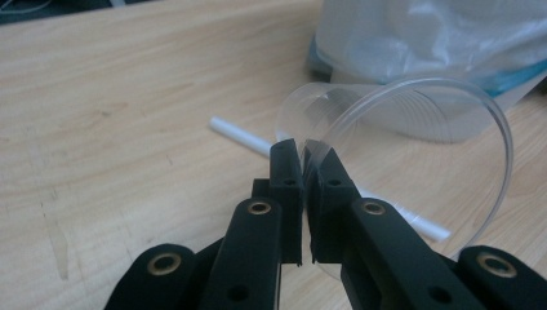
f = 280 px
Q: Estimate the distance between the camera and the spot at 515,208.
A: 25.5 cm
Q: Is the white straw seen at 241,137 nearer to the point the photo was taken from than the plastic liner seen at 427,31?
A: No
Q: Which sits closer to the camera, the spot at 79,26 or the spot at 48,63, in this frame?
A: The spot at 48,63
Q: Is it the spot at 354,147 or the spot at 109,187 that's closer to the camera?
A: The spot at 109,187
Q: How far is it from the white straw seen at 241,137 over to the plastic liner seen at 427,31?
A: 16.9 cm
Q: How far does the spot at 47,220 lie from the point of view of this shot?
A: 20.6 cm
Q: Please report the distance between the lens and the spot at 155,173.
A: 23.9 cm
